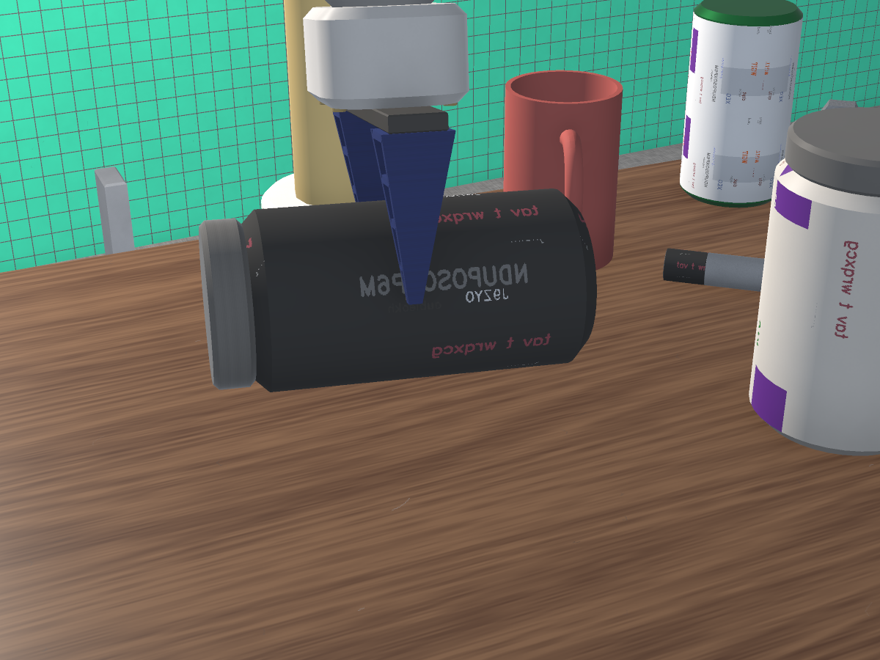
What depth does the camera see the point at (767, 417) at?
0.588 m
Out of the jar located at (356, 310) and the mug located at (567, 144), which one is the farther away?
the mug
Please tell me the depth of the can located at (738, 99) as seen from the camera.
0.802 m
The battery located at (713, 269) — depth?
0.722 m
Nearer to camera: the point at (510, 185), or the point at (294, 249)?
the point at (294, 249)
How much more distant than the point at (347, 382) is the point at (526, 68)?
2.758 m
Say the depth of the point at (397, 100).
0.439 m
